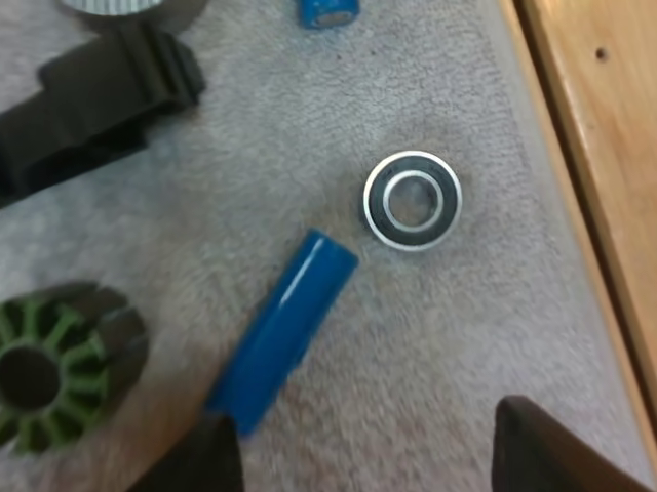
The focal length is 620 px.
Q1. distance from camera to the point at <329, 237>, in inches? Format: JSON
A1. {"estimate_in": 7.6}

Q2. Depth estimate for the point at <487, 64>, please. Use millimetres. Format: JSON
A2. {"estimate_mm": 194}

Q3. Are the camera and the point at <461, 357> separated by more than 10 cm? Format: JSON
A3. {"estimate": true}

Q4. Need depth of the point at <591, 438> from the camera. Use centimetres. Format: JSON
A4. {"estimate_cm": 20.2}

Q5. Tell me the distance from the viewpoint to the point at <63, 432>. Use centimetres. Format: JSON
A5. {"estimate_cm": 15.1}

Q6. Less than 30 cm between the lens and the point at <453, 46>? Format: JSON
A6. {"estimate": true}

